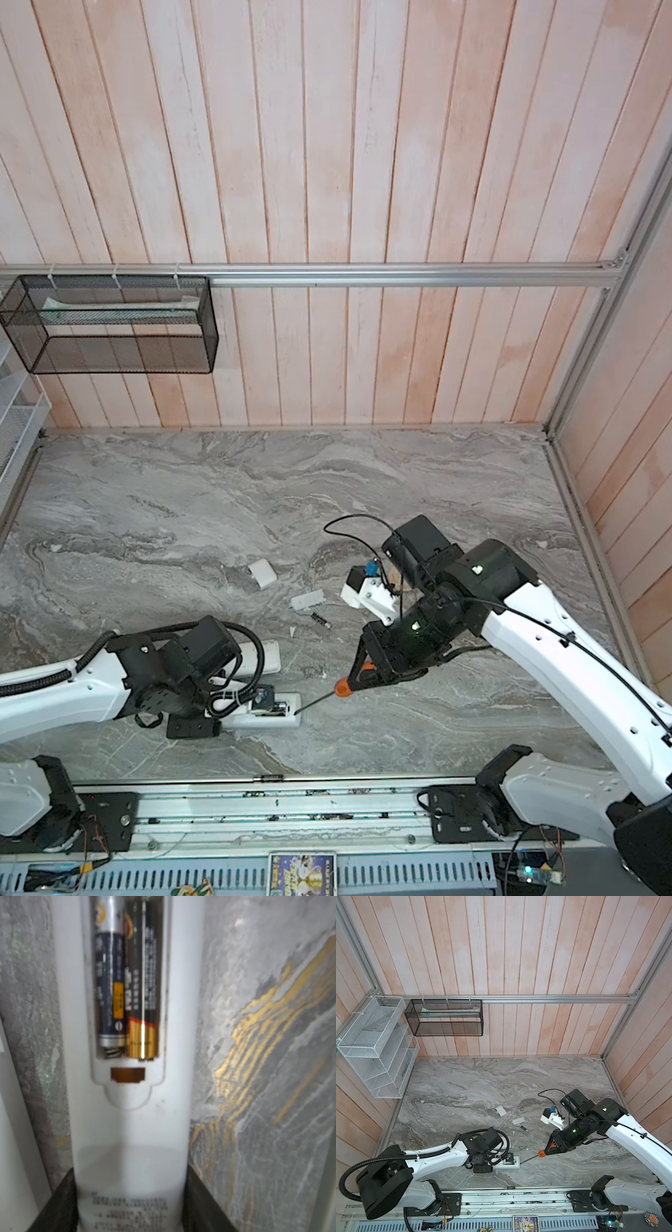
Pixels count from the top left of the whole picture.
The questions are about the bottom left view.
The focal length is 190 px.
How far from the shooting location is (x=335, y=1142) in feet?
0.33

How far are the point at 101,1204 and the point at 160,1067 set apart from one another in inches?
2.26

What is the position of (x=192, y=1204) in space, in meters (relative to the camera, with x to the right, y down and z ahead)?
(0.009, 0.052, 0.078)

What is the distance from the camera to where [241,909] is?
77mm

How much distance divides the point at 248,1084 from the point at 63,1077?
0.08 metres

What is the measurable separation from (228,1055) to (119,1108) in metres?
0.05

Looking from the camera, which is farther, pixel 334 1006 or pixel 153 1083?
pixel 334 1006

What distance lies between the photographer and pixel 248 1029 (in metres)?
0.09

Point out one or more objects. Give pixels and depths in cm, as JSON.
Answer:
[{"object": "white plastic remote", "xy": [128, 1129], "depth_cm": 6.7}, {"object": "spring", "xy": [113, 1052], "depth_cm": 6.2}]

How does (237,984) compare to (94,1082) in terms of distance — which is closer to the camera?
(94,1082)

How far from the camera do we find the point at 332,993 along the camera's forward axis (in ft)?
0.28

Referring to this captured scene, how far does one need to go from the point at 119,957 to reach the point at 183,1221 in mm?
102

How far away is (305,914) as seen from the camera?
0.08 metres

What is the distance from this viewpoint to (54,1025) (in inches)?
3.07

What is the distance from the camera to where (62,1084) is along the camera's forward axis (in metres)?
0.08

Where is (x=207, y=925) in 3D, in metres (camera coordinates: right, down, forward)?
(0.014, -0.048, 0.077)

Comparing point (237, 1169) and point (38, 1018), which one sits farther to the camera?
point (237, 1169)

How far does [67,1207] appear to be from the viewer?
2.71 inches
